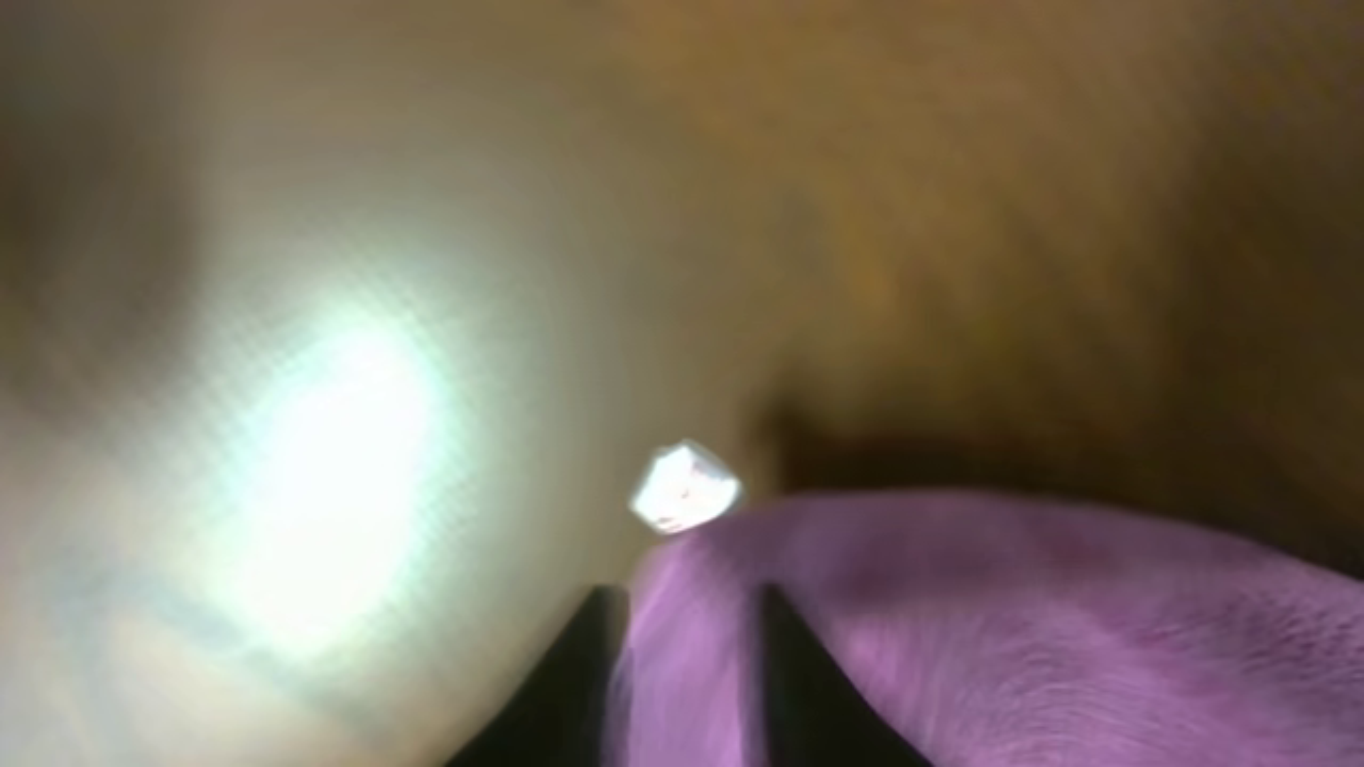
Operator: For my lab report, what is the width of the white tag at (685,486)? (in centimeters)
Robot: Looks like 2.7 cm.
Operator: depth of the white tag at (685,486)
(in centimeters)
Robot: The camera is 18.9 cm from the white tag at (685,486).
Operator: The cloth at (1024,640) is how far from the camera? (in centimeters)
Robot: Depth: 17.7 cm.
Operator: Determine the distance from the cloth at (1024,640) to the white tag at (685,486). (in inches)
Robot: 3.8 in
